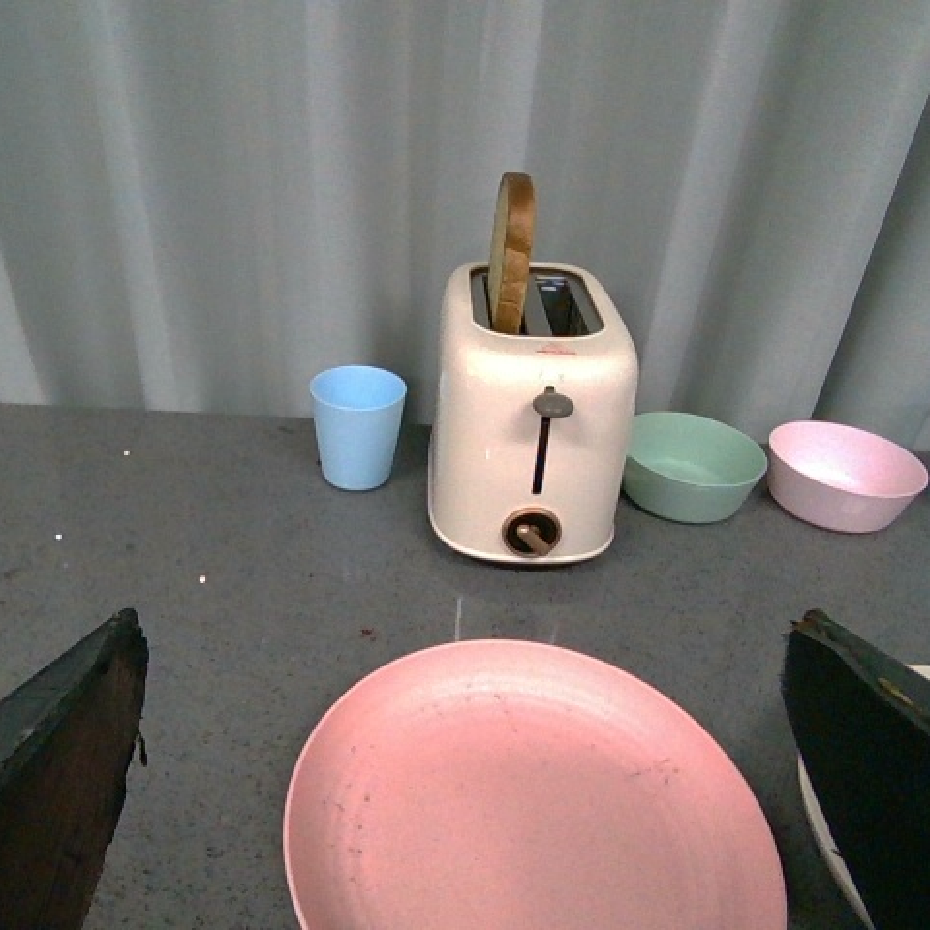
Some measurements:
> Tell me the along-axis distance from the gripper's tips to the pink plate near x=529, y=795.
7.4 in.
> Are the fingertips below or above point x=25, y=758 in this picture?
Above.
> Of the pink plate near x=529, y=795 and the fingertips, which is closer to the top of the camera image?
The fingertips.
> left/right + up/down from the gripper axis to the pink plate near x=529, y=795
2.5 in to the right, 10.9 in down.
